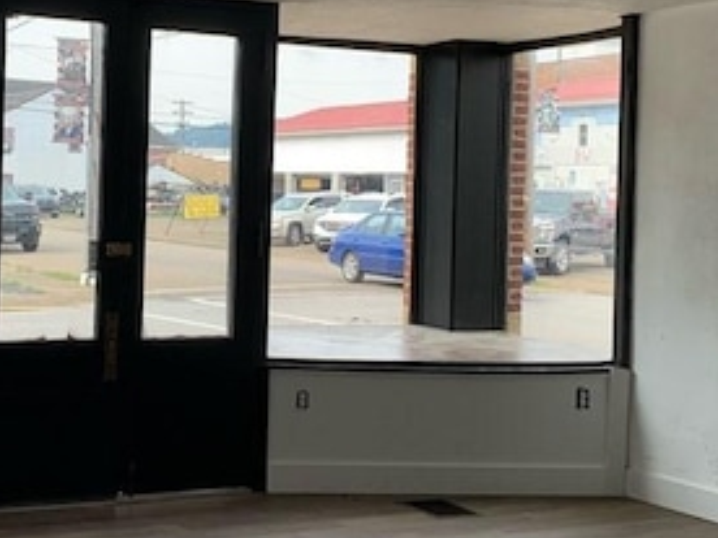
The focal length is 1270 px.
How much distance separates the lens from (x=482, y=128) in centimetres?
696

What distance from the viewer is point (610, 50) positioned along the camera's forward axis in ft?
21.0

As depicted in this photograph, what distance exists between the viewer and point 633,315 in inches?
243

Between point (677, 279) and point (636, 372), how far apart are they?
50 cm

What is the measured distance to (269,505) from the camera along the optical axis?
5598 mm

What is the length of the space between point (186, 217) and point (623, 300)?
210 centimetres

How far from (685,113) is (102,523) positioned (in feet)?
10.2

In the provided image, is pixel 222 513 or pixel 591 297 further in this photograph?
pixel 591 297

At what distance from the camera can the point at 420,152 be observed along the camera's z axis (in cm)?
707

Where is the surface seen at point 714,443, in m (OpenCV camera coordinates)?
(1.51, 0.74, 5.80)

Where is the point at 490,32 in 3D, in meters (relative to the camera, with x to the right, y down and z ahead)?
(0.66, -1.21, 6.57)

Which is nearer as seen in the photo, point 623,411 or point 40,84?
point 40,84

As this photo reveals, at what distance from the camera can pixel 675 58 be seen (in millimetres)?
5900

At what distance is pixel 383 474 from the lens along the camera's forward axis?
5.93 m

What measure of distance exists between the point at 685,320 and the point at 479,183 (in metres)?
1.49

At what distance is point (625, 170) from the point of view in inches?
243

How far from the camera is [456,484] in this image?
601 centimetres

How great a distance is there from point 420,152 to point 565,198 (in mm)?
851

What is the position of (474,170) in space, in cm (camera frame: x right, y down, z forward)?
(61, -53, 696)

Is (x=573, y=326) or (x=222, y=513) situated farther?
(x=573, y=326)

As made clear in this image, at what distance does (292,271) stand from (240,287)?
620mm
